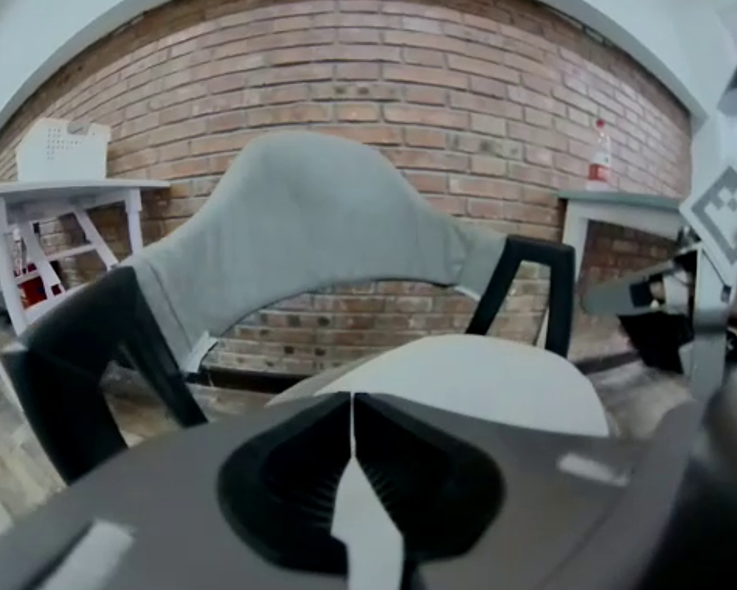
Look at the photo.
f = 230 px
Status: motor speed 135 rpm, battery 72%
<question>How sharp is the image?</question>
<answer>Somewhat soft and blurry</answer>
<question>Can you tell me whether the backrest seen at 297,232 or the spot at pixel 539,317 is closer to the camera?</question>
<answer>The backrest seen at 297,232</answer>
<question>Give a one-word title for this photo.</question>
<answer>Chair</answer>
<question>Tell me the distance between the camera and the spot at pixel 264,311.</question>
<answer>About 68.5 cm</answer>
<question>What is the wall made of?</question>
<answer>The wall is made of reddish-brown bricks.</answer>
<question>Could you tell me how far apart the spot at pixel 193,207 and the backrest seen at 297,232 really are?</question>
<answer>About 49.4 cm</answer>
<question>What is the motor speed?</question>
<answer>The motor speed is 135 rpm.</answer>
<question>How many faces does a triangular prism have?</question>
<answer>A triangular prism has five faces.</answer>
